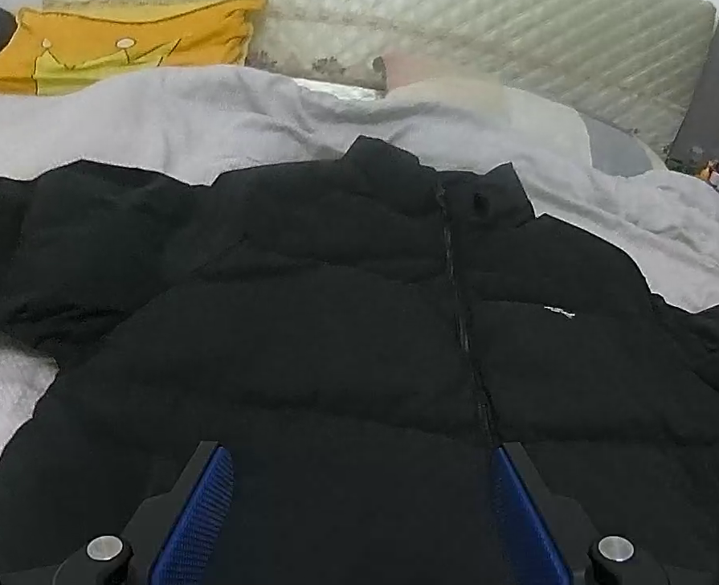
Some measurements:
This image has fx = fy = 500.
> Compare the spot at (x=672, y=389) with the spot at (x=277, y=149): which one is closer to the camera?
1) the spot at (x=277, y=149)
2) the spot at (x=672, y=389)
2) the spot at (x=672, y=389)
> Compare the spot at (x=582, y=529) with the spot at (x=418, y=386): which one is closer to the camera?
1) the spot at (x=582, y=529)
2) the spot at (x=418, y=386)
1) the spot at (x=582, y=529)
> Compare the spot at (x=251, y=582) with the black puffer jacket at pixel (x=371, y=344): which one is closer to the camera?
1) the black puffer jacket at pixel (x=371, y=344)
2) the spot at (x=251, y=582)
2) the spot at (x=251, y=582)
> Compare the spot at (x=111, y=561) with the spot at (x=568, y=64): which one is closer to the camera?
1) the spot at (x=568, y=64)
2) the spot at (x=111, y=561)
2) the spot at (x=111, y=561)
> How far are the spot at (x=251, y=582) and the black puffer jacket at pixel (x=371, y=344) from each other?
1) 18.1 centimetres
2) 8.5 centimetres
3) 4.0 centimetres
1) 18.1 centimetres
